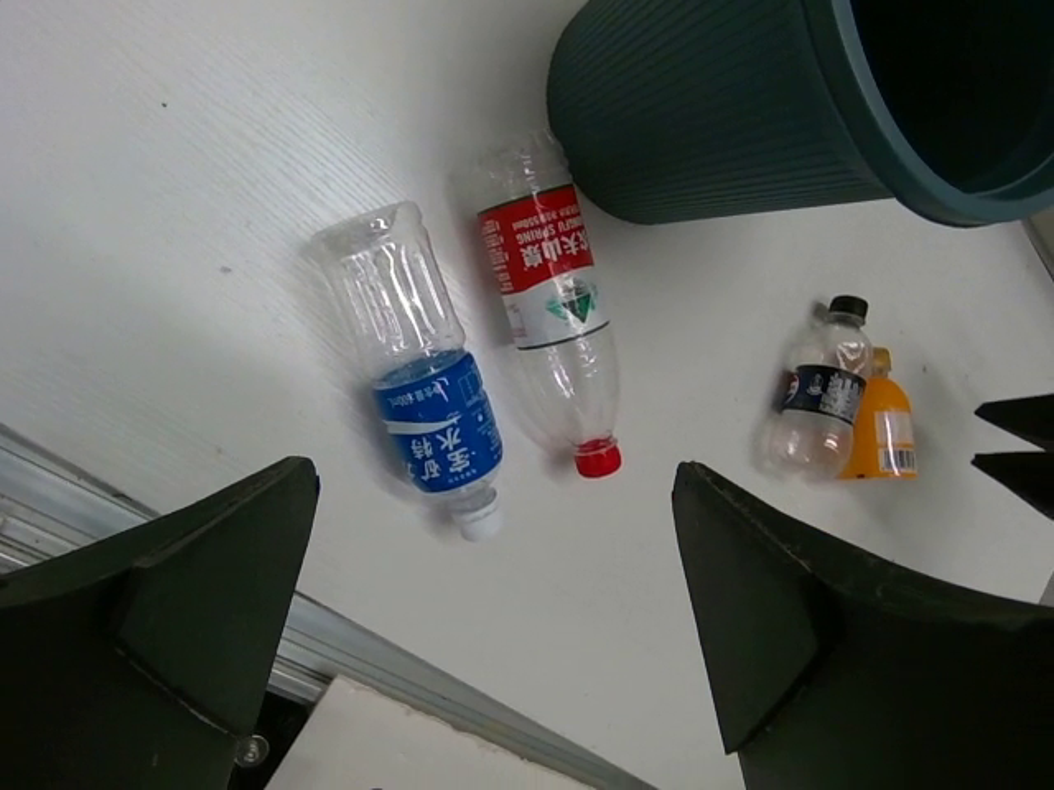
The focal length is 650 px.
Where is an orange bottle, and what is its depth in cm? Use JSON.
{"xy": [883, 436], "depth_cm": 53.8}
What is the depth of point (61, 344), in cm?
33.7
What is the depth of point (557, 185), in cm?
38.7
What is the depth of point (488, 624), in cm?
46.4
